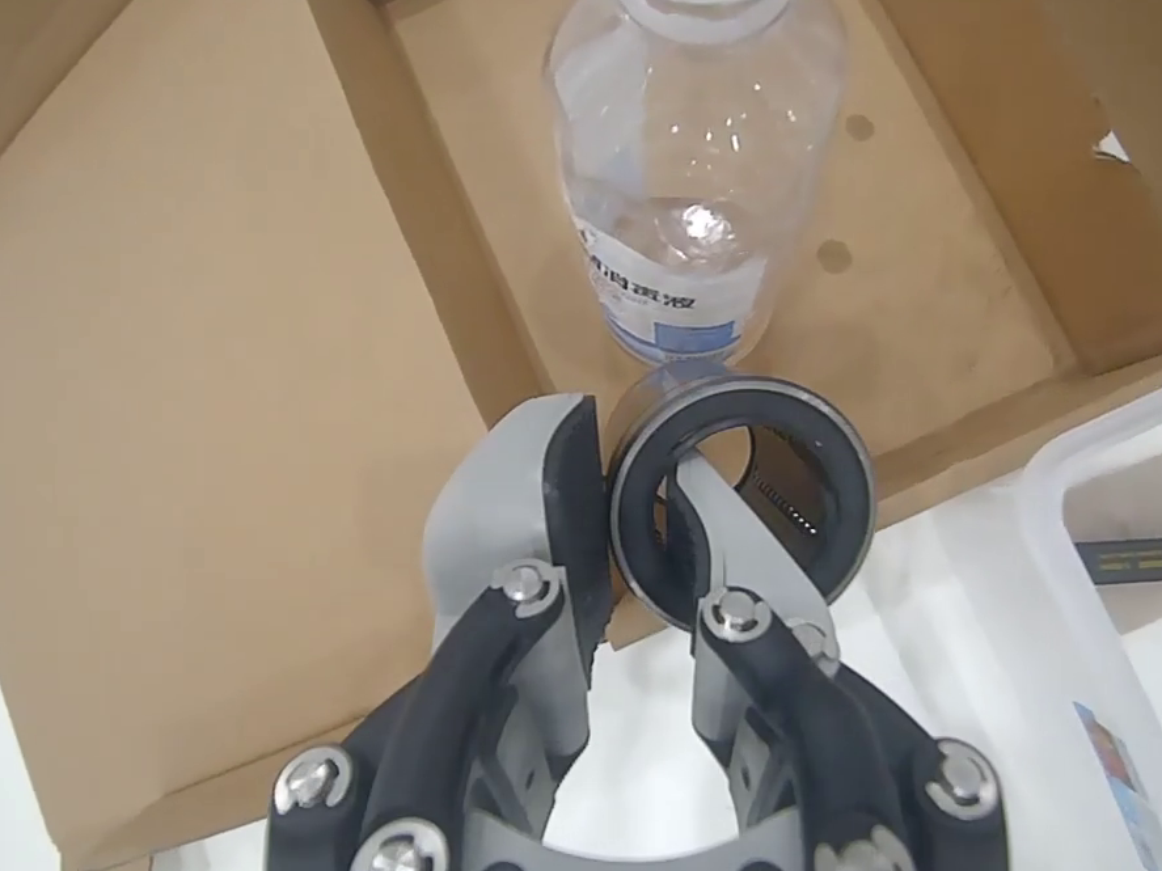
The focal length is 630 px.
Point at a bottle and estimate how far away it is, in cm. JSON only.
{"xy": [693, 74], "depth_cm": 10.4}
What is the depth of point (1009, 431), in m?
0.190
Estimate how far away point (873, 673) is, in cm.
24.0
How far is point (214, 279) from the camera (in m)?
0.226
